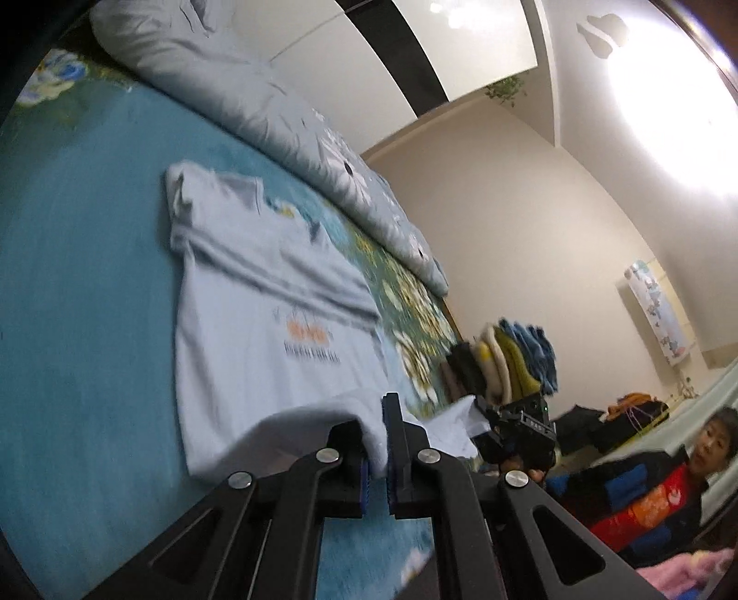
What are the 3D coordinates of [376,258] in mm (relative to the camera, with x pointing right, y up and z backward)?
(8, 174, -740)

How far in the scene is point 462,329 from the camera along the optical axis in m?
2.356

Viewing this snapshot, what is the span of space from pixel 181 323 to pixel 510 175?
121.09 inches

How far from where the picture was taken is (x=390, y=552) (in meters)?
0.225

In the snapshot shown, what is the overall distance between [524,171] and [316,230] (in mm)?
2830

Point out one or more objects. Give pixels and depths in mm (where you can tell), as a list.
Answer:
- t-shirt [258,351]: 235 mm
- bed [69,323]

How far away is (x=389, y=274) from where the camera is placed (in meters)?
0.766

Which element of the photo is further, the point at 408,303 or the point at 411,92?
the point at 411,92

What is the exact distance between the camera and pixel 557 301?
1988mm

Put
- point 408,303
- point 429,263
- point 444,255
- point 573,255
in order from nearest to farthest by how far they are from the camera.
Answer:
point 408,303 → point 429,263 → point 573,255 → point 444,255

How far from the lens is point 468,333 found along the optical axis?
2.324 meters

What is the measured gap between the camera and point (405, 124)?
1697 millimetres

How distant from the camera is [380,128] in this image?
167.2 centimetres

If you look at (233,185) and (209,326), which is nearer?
(209,326)

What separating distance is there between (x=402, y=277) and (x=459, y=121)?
3180 mm

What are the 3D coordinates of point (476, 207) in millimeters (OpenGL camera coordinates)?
(1013, 1154, -2488)

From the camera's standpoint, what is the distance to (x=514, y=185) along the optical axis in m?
2.326

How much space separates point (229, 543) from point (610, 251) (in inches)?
111.64
